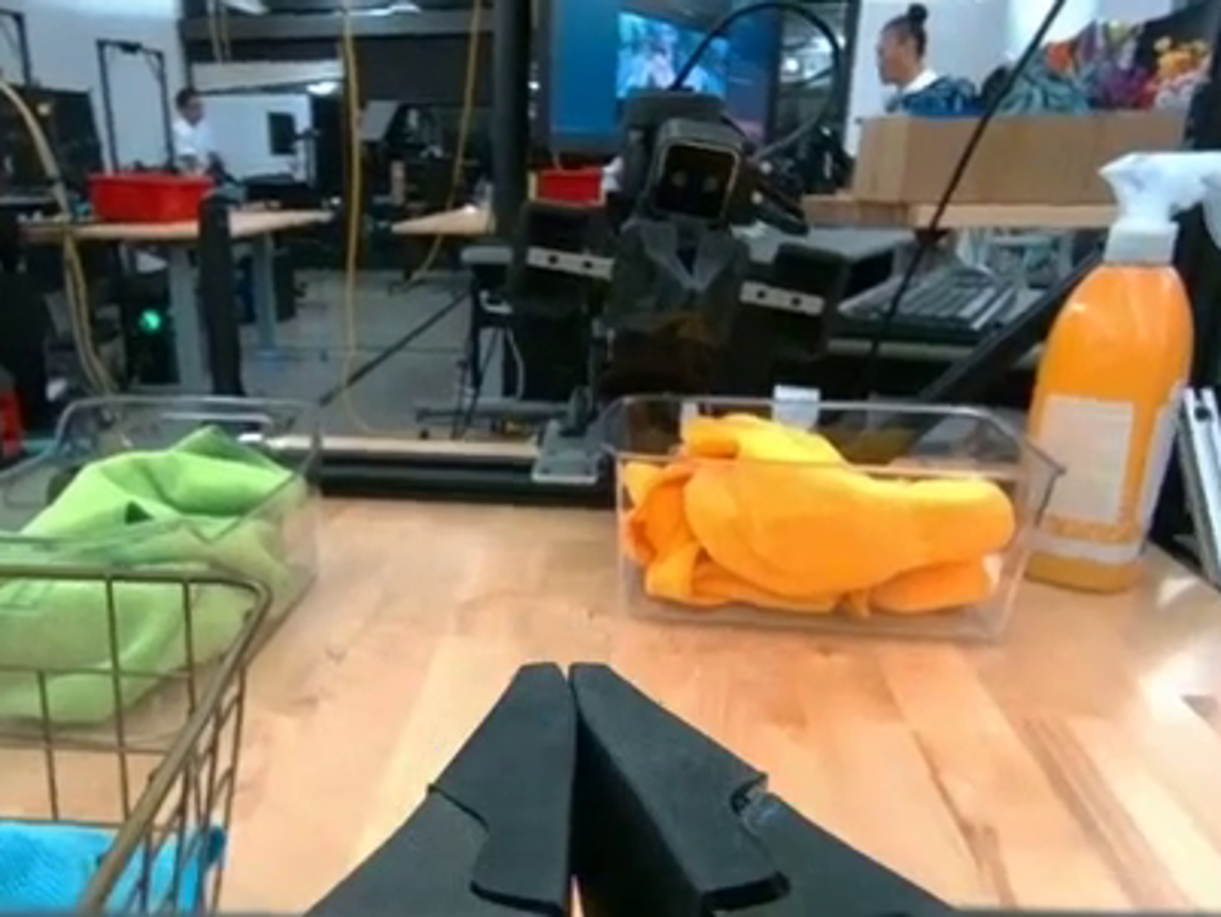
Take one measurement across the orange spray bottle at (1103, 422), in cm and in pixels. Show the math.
Real size ≈ 26.0 cm
Opposite edges: (1054, 584), (1186, 152)
Size in pixels = sqrt((1186 - 1054)^2 + (584 - 152)^2) = 452 px
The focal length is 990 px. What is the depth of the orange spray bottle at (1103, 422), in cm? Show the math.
Depth = focal length * real size / size in pixels = 990 * 26.0 / 452 = 56.9 cm
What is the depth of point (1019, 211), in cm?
211.9
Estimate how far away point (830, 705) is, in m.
0.49
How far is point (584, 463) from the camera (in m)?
0.79
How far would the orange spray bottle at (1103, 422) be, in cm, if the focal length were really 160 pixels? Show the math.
Depth = focal length * real size / size in pixels = 160 * 26.0 / 452 = 9.2 cm
